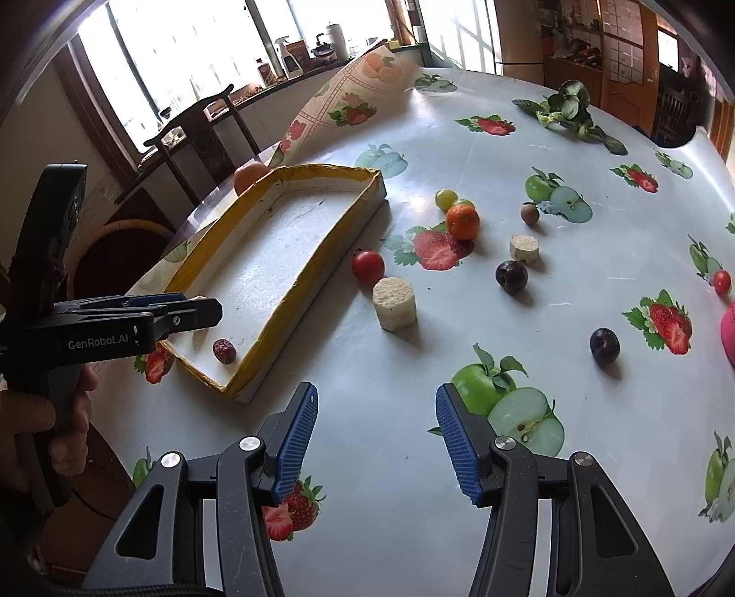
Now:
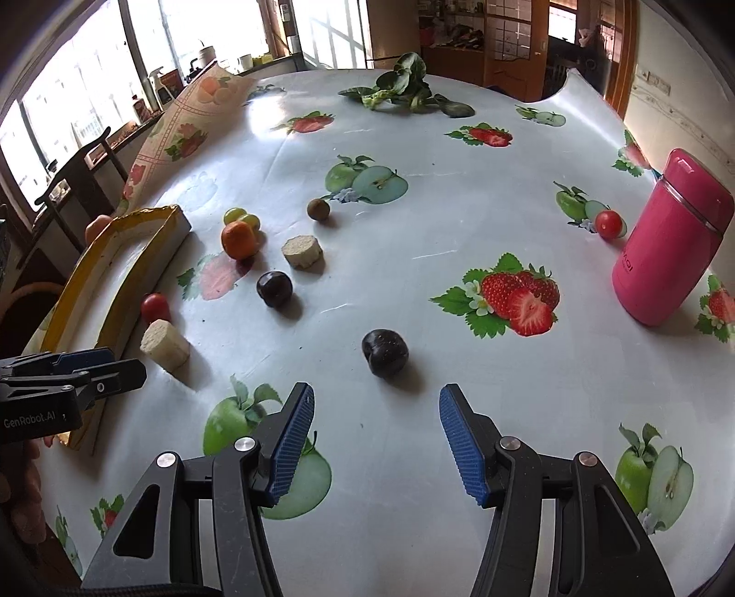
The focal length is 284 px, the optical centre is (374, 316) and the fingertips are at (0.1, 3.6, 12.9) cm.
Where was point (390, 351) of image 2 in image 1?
[614, 345]
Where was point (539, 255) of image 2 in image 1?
[681, 296]
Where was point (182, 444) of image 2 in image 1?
[414, 403]
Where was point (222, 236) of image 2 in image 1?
[451, 214]
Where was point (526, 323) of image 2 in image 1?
[675, 344]
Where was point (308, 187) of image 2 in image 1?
[510, 189]
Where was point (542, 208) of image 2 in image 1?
[681, 257]
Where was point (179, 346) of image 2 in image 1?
[414, 308]
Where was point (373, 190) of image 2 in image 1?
[567, 209]
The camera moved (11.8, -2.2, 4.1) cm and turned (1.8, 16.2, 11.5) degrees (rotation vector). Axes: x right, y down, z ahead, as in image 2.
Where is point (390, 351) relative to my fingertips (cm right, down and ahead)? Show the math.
Same point in image 1: (614, 345)
Lens distortion: too large to triangulate
Depth by eye ≈ 15.1 cm
Right of the camera = (x - centre x) × depth / focal length = (390 - 374) × 15.1 / 284 = 0.9 cm
Down from the camera = (y - centre y) × depth / focal length = (351 - 316) × 15.1 / 284 = 1.9 cm
Offset = (right, down, depth) - fingertips = (0.9, 1.9, 15.1) - (0.1, 3.6, 12.9) = (0.8, -1.7, 2.2) cm
Between the fingers? no
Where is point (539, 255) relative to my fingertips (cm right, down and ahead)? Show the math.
Same point in image 1: (681, 296)
Lens distortion: too large to triangulate
Depth by eye ≈ 20.0 cm
Right of the camera ≈ 13.5 cm
Down from the camera ≈ -5.0 cm
Offset = (right, down, depth) - fingertips = (13.5, -5.0, 20.0) - (0.1, 3.6, 12.9) = (13.4, -8.6, 7.1) cm
Between the fingers? no
